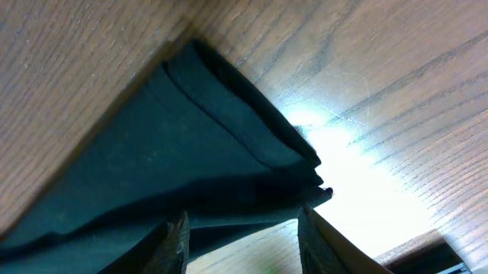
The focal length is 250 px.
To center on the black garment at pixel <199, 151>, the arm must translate left.
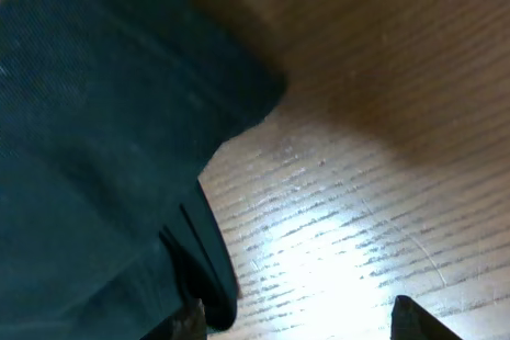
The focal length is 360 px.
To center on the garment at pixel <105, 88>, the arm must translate left.
